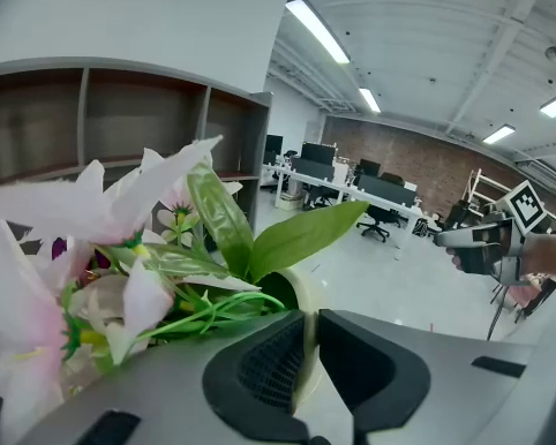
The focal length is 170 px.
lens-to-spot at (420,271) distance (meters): 1.92
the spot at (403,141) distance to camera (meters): 3.71
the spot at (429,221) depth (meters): 3.08
